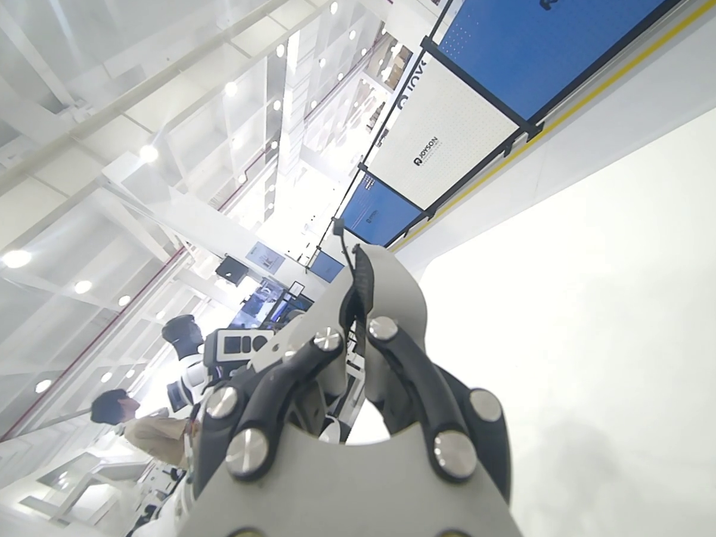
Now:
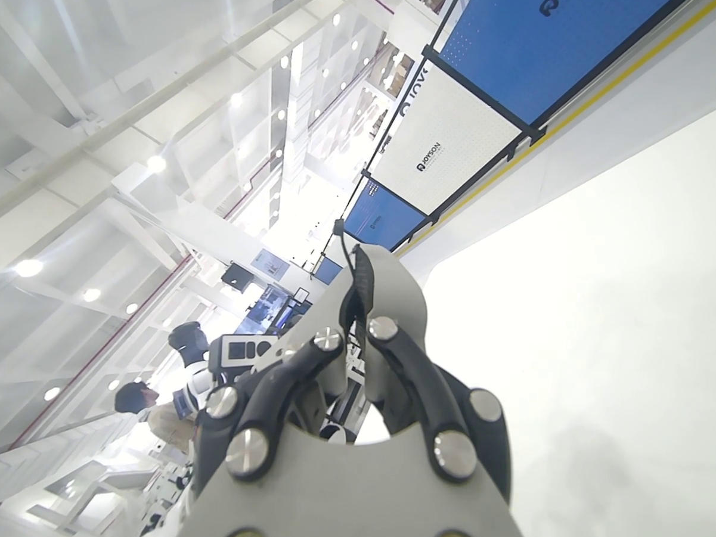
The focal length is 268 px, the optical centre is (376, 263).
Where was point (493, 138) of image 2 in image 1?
[490, 133]
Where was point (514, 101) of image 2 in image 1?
[512, 95]
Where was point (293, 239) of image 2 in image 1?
[288, 232]
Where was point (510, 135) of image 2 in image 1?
[507, 130]
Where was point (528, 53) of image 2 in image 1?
[527, 47]
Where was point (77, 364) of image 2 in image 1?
[68, 356]
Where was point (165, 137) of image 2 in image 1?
[157, 126]
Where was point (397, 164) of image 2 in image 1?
[394, 158]
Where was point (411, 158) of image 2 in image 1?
[408, 152]
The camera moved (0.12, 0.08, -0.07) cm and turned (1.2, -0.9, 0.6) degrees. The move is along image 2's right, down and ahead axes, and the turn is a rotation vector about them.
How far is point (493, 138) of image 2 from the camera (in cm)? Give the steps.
In image 1: (490, 133)
Lens distortion: small
Without the rotation = (490, 133) rotated by (-1.2, 0.9, -0.6) degrees = (493, 138)
Disparity in x = 493 - 493 = 0 px, too small to triangulate
Estimated depth ≈ 210.6 cm
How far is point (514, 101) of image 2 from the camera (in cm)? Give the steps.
In image 1: (512, 95)
Lens distortion: small
Without the rotation = (512, 95) rotated by (-1.2, 0.9, -0.6) degrees = (514, 100)
Disparity in y = 100 - 101 = -1 px, too small to triangulate
Estimated depth ≈ 186.9 cm
